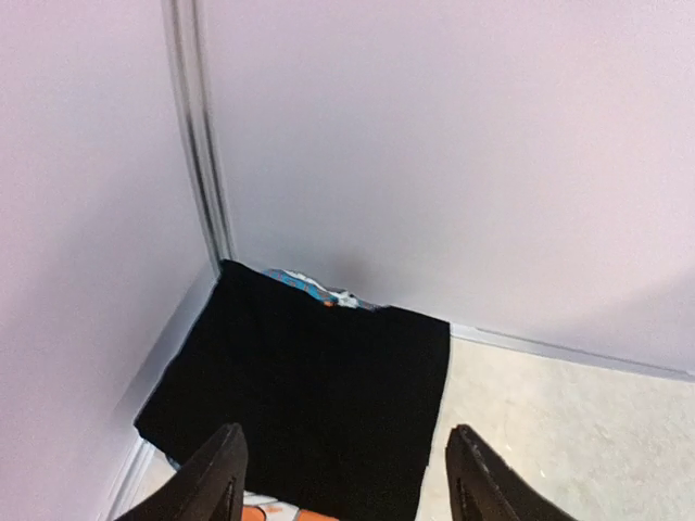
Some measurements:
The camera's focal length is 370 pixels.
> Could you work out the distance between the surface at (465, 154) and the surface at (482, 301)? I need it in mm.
227 mm
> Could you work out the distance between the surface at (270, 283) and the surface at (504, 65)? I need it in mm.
336 mm
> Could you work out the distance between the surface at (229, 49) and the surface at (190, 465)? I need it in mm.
380 mm
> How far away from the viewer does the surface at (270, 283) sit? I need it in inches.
16.6 in
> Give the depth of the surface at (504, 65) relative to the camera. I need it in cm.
27.9 cm
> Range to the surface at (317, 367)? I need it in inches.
14.2 in
